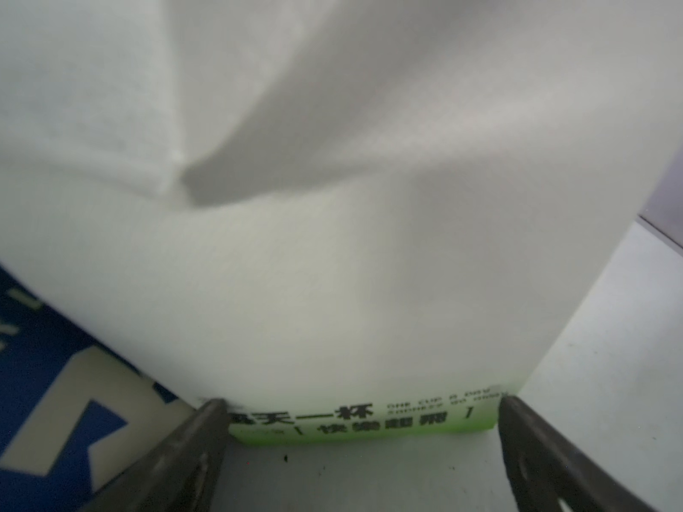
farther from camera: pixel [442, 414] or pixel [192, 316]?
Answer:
Pixel [442, 414].
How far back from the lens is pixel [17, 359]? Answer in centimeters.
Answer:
7.5 centimeters.
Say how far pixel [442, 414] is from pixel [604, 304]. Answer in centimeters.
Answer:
14.4 centimeters.
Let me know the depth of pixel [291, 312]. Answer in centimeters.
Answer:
6.9 centimeters.
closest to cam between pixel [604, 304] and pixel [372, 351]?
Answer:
Pixel [372, 351].
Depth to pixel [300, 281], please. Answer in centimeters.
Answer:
6.2 centimeters.
